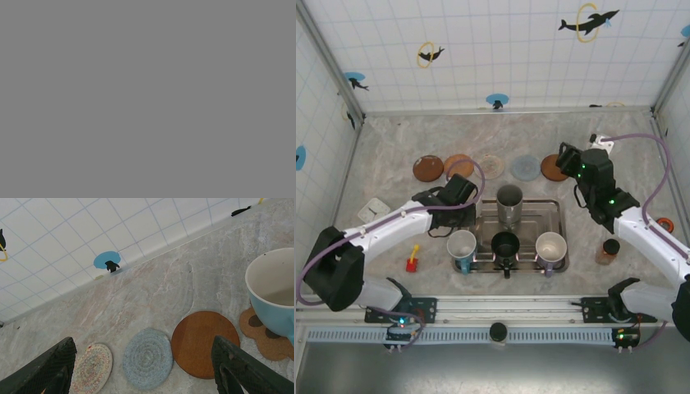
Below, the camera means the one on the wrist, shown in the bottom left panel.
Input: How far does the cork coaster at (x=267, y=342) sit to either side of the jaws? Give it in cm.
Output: 17.7 centimetres right
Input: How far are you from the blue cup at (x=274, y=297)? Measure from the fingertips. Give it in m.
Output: 0.268 metres
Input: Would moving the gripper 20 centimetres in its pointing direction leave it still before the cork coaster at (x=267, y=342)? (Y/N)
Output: N
